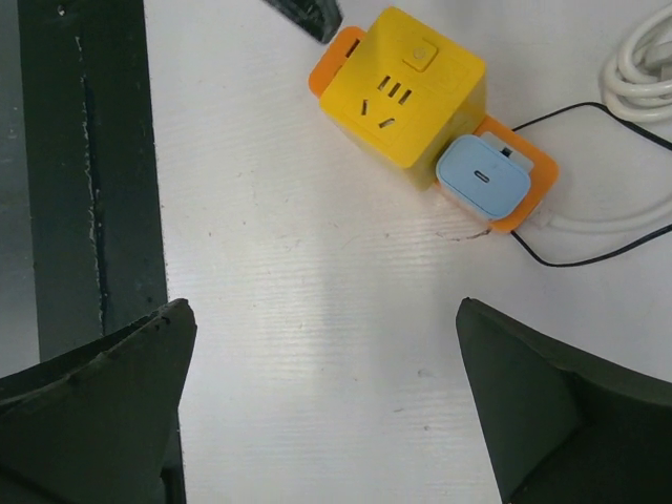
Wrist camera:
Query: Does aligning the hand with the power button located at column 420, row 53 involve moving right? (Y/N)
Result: Y
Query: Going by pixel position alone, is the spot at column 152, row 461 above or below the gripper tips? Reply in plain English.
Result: In the frame, the spot at column 152, row 461 is below the gripper tips.
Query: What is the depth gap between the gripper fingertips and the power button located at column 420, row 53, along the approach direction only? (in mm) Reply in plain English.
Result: Projected onto the approach axis, the distance from the fingertips to the power button located at column 420, row 53 comes to 119 mm.
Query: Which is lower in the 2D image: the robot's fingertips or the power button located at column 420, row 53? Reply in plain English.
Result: In the 2D image, the robot's fingertips appear lower than the power button located at column 420, row 53.
